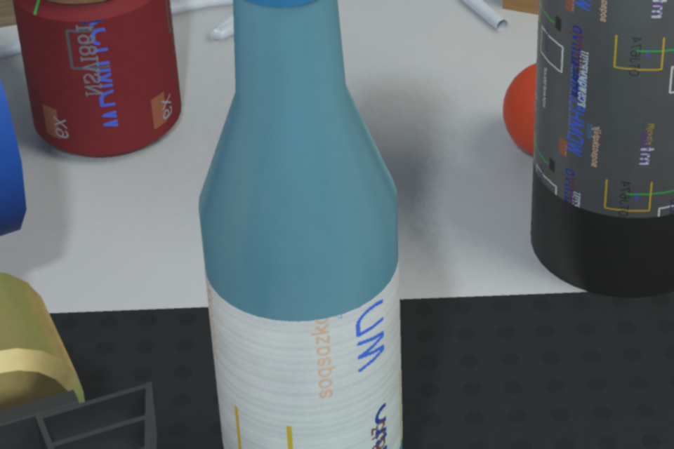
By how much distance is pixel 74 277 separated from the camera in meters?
0.740

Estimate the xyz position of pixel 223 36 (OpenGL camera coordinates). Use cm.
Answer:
(-5.5, 9.1, -87.6)

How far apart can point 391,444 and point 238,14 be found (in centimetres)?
16.4

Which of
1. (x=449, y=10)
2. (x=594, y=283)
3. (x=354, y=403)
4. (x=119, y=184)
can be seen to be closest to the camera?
(x=354, y=403)

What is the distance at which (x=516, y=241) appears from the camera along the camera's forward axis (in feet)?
2.452

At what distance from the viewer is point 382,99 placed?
83.4 cm

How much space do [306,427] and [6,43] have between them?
1.269 feet

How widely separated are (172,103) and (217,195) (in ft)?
0.929

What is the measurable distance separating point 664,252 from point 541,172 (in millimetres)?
57

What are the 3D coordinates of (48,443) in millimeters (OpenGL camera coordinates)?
(-80, -61, -505)

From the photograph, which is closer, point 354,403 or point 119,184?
point 354,403

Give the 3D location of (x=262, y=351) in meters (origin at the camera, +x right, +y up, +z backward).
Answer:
(-0.023, -0.038, -0.547)

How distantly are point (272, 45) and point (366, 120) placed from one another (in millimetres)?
327

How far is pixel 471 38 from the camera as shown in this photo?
0.873 metres

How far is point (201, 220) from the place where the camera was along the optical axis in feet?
1.769

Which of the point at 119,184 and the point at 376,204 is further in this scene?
the point at 119,184

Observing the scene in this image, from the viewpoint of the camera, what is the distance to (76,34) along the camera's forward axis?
0.759 metres

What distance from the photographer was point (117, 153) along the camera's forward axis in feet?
2.625

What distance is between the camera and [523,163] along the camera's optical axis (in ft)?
2.592

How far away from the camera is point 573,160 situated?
68.7 cm

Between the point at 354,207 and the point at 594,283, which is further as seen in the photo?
the point at 594,283

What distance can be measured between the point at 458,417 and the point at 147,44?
22.2 cm

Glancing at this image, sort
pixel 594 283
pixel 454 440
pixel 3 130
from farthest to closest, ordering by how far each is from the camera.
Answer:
pixel 594 283 → pixel 454 440 → pixel 3 130
